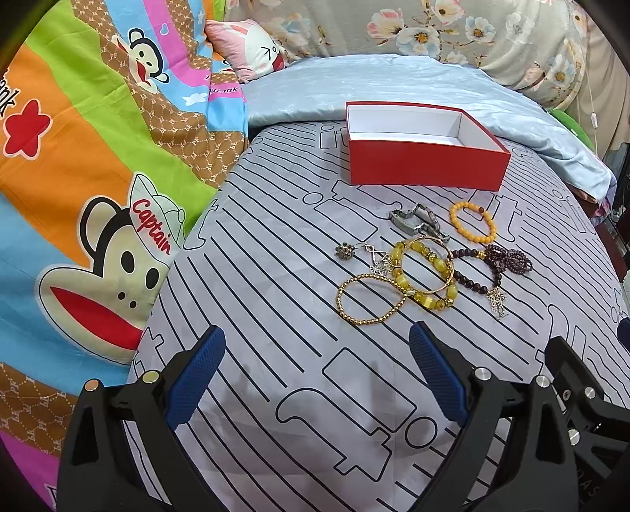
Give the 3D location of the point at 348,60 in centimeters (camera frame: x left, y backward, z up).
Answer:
(-14.9, -82.2, 87.6)

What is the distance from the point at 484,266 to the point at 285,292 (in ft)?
0.676

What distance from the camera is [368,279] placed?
0.724 ft

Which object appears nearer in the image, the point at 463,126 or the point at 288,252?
the point at 288,252

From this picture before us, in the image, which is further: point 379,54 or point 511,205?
point 379,54

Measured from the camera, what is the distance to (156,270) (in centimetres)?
24.3

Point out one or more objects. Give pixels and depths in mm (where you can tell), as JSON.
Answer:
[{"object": "orange bead bracelet", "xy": [472, 221]}, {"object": "silver watch", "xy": [419, 220], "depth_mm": 257}, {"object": "gold bead bracelet", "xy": [370, 299]}, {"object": "gold bangle", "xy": [427, 271]}, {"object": "light blue blanket", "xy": [393, 82], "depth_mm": 560}, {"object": "colourful cartoon monkey quilt", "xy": [79, 196]}]

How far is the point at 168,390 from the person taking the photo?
0.061 meters

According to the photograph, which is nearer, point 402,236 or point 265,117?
point 402,236

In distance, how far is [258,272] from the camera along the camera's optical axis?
0.238m

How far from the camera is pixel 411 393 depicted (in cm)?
15.0

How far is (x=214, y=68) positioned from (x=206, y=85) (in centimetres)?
25.9

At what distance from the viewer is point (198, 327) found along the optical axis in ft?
0.673

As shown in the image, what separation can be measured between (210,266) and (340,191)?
0.182m

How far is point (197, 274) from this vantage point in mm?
243

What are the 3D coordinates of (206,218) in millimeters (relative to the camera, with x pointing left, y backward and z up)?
(145, -298, 49)

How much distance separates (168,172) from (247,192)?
0.425ft

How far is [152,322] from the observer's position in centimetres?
21.2
